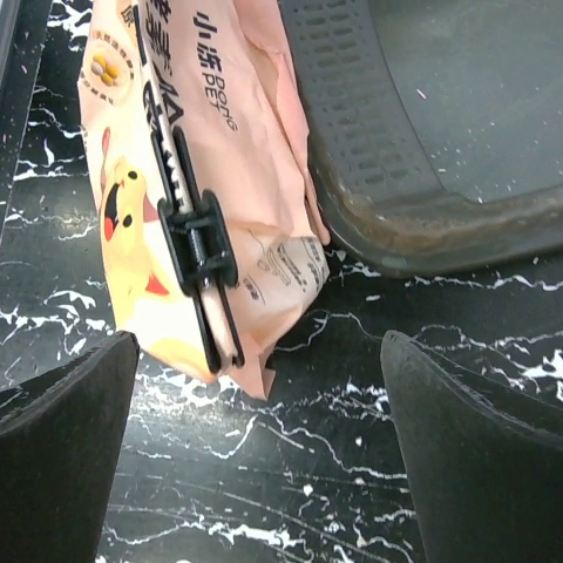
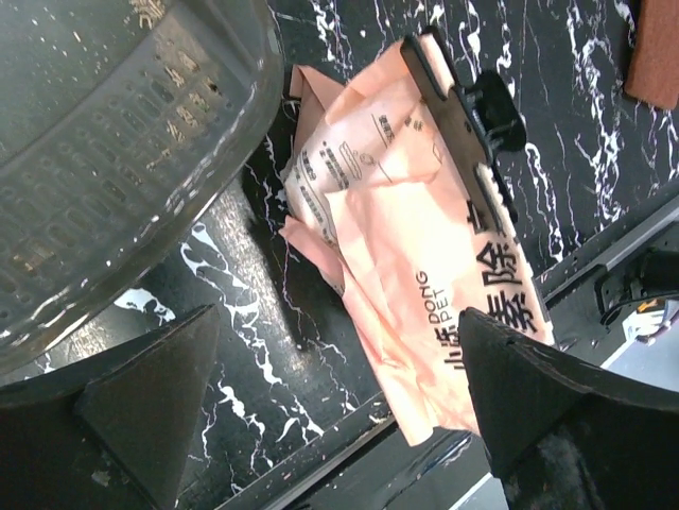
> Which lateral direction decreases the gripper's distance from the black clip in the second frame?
Right.
